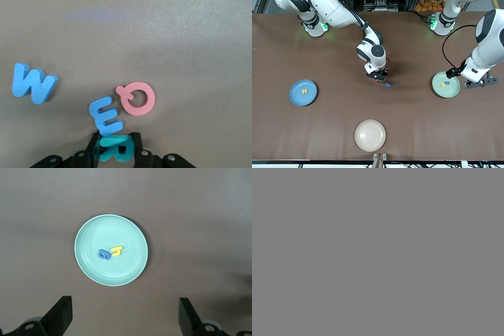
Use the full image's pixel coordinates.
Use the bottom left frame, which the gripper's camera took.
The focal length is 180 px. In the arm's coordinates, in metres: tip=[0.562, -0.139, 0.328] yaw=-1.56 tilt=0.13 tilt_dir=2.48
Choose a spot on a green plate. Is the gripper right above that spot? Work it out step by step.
Green plate: pixel (94, 264)
Where the gripper would land: (143, 239)
Error right in the image ~ -0.143 m
Error up in the image ~ -0.077 m
Image right, in the arm's axes = (cos(yaw), sin(yaw)) = (cos(-1.56), sin(-1.56)) = (0.011, -1.000)
Image up, in the arm's axes = (-sin(yaw), cos(yaw)) = (1.000, 0.011)
Move = error right * image right + error up * image up = -0.143 * (0.011, -1.000) + (-0.077) * (1.000, 0.011) = (-0.079, 0.142) m
New position = tip + move = (0.562, -0.139) + (-0.079, 0.142) = (0.483, 0.003) m
Length of the move = sqrt((-0.079)**2 + 0.142**2) = 0.162 m
Lined up (within 0.02 m)? 0.162 >= 0.02, so no
